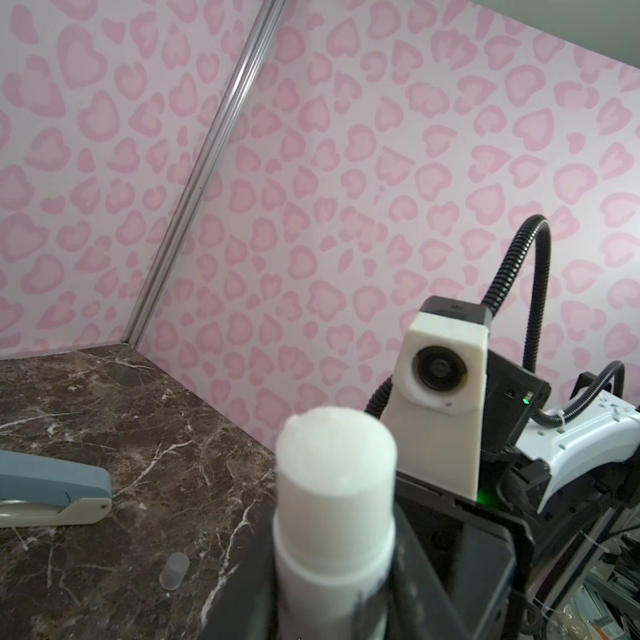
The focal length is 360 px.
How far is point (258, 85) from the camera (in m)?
0.796
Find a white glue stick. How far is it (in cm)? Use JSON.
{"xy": [335, 445], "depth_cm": 6.7}
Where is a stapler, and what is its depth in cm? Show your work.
Location: (4, 487)
Endpoints: (17, 453), (19, 526)
Size in pixels = √((19 − 17)² + (526 − 453)²) = 73 px
True size ≈ 7.4 cm
Distance = focal length × true size ÷ size in pixels = 360 × 7.4 ÷ 73 = 36.5 cm
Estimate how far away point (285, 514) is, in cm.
6.5
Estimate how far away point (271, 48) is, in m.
0.785
